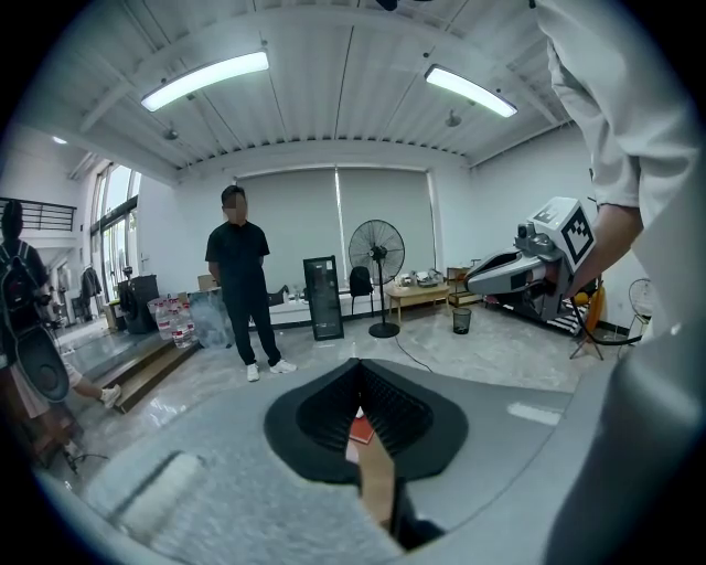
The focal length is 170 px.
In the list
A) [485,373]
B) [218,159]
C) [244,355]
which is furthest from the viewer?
[218,159]

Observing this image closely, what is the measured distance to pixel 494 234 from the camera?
2.534m

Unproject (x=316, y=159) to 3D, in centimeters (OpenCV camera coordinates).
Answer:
(-59.7, -183.5, 218.0)

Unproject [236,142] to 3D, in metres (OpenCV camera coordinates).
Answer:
(-1.710, -1.979, 1.688)

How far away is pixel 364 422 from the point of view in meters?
0.471

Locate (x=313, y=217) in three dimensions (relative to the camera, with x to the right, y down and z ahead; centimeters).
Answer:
(-65.7, -98.4, 250.8)

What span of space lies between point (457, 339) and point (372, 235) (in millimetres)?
1571

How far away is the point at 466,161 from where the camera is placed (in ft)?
8.421

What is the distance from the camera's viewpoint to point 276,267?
98.10 inches

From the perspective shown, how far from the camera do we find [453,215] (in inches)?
106.39

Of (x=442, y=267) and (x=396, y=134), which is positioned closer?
(x=396, y=134)

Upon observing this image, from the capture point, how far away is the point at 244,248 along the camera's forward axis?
1.144m

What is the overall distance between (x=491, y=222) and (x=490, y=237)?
0.297 m

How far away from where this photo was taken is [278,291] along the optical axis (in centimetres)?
252.3

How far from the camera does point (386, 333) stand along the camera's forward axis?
202.5 centimetres

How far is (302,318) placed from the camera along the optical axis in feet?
8.139

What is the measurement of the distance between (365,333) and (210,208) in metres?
3.011

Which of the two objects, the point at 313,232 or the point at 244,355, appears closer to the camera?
the point at 244,355

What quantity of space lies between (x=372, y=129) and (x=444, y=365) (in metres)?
3.141

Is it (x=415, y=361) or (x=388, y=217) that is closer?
(x=415, y=361)

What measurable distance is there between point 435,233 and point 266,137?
10.412 ft

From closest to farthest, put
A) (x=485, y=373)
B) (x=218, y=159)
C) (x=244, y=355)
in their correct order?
(x=485, y=373) → (x=244, y=355) → (x=218, y=159)

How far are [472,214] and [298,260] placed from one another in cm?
336.4
